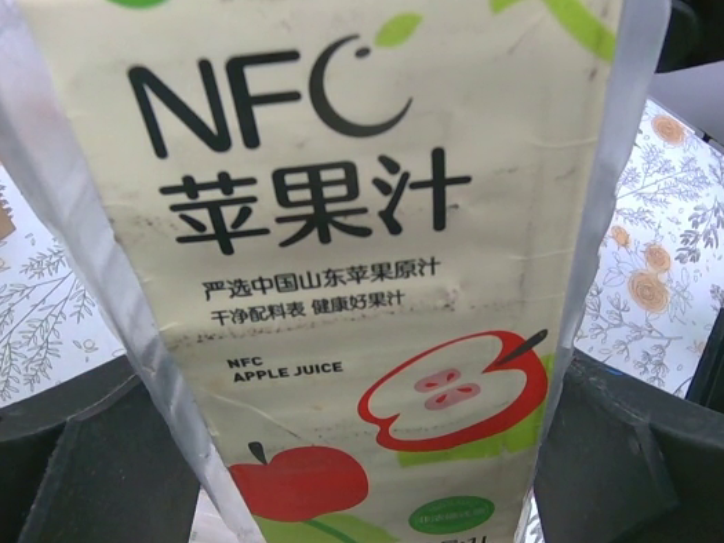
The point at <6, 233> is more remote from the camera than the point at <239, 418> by 11.0 in.
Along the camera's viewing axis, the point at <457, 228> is 2.4 in out.
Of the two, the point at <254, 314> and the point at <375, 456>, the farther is the point at <375, 456>.
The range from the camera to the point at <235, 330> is 2.7 in.
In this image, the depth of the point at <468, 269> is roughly 2.5 in.
